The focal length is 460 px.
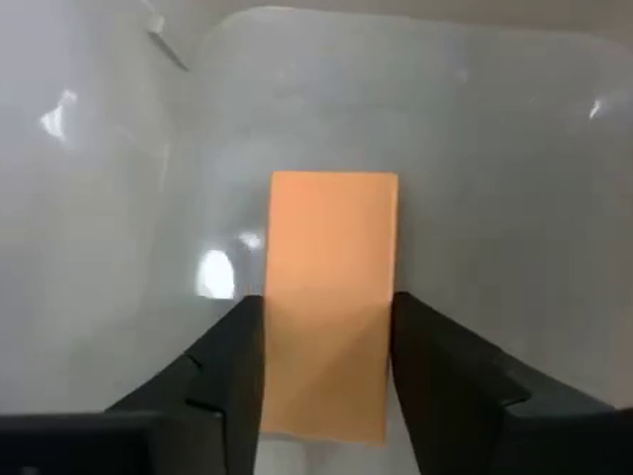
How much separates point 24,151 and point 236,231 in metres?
0.068

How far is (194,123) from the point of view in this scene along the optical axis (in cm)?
12.9

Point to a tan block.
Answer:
(330, 296)

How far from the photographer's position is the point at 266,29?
0.128 metres

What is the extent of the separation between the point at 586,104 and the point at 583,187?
2.1 cm

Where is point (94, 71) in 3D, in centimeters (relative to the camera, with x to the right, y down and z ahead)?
(-6.4, -4.8, 13.1)

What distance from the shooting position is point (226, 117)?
12.8cm

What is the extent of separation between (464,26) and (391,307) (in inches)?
3.01

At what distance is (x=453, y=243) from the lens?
0.396 ft

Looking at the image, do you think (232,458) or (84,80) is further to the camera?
(84,80)

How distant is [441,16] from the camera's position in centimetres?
12.2

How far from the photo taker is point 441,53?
0.123 metres

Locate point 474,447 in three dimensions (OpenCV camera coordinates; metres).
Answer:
(0.023, 0.031, 0.070)

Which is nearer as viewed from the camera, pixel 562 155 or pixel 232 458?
pixel 232 458

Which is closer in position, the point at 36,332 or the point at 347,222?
the point at 347,222

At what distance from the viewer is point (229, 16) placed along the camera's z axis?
13.0 centimetres

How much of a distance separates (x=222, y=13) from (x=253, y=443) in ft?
0.366

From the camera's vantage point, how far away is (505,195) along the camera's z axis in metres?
0.120
